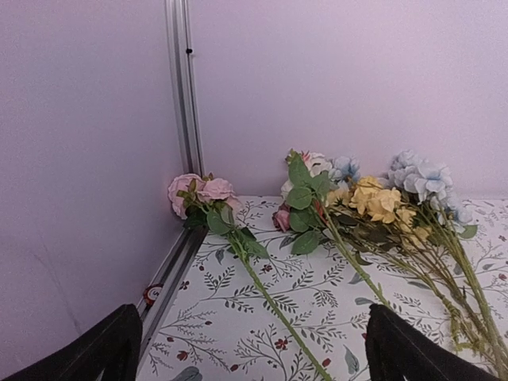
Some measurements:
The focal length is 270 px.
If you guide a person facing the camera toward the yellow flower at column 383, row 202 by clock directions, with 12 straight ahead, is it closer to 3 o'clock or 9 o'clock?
9 o'clock
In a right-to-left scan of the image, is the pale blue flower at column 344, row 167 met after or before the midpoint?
before
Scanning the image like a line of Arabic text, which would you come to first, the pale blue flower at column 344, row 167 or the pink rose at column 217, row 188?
the pale blue flower
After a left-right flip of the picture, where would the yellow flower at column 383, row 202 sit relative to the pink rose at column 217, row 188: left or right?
left
